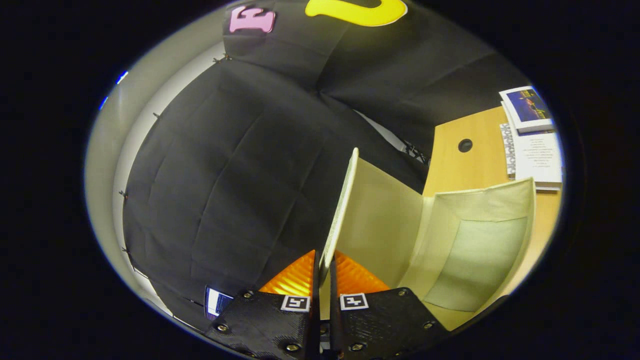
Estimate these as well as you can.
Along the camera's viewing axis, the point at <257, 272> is 67.2 cm out.
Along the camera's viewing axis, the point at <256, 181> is 70.8 cm out.
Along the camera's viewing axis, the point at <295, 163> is 76.1 cm out.
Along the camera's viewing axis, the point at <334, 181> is 80.0 cm out.
